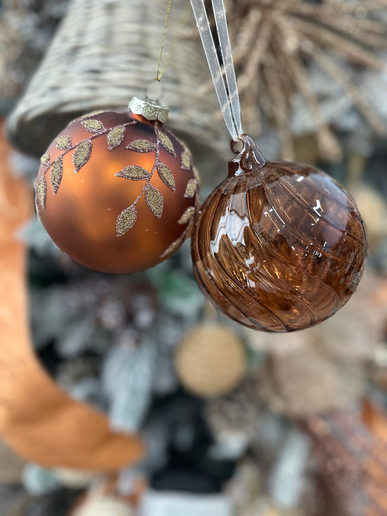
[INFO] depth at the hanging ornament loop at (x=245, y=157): 26.4 cm
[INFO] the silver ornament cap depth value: 26.8 cm
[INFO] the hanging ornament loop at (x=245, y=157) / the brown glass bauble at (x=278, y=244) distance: 4.9 cm
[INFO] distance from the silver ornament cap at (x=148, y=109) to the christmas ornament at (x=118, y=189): 4.5 cm
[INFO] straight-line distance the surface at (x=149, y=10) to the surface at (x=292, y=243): 19.5 cm
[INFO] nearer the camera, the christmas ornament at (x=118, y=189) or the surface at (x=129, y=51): the christmas ornament at (x=118, y=189)
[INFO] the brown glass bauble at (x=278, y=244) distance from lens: 24.5 cm
